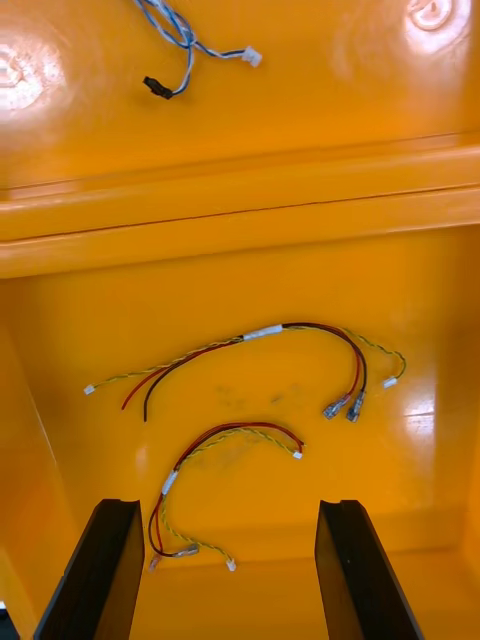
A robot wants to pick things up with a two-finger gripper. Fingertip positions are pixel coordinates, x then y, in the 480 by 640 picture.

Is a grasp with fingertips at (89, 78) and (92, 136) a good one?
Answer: No

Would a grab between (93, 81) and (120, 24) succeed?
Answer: No

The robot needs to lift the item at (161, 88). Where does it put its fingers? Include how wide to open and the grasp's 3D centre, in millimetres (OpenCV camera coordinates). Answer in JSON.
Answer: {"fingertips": [[147, 117], [175, 64]], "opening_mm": 27, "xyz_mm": [-34, -111, 191]}

